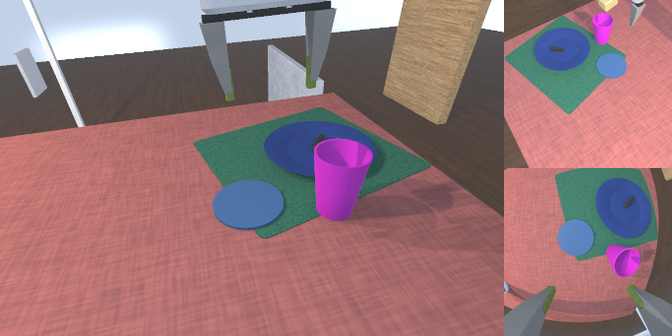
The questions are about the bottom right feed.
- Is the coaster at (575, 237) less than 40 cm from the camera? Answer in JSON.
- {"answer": true}
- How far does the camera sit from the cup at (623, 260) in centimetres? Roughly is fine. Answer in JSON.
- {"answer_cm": 22}
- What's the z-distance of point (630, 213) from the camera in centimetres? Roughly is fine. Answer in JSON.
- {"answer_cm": 22}
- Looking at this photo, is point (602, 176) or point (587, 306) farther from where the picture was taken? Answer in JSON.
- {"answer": "point (587, 306)"}
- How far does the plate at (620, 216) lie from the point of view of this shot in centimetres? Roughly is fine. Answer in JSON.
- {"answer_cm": 22}
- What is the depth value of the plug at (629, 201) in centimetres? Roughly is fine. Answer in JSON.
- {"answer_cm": 20}
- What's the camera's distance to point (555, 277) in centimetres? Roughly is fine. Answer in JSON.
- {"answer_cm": 26}
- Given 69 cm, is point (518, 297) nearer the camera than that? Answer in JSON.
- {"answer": true}
